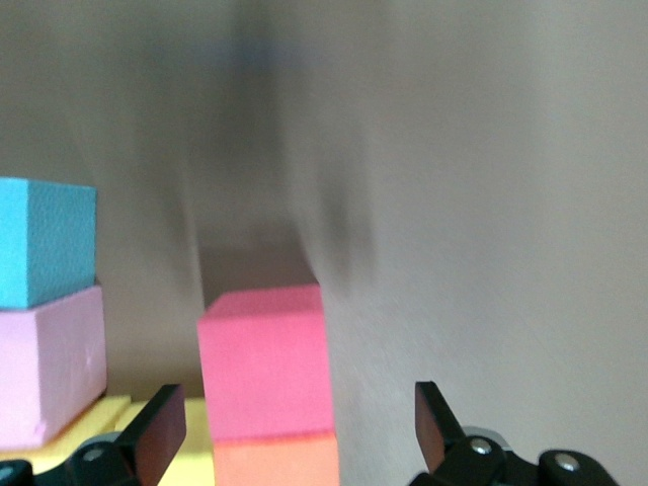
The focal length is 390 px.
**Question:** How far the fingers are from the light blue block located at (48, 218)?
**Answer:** About 14.5 cm.

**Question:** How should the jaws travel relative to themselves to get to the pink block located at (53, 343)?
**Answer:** Left 12.3 cm, then up 0.8 cm, then forward 2.8 cm.

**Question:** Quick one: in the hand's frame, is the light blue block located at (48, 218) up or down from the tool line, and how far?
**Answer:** Up 6.9 cm.

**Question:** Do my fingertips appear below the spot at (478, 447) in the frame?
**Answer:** No.

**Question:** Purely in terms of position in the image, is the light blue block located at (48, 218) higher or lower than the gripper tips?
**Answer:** Higher.

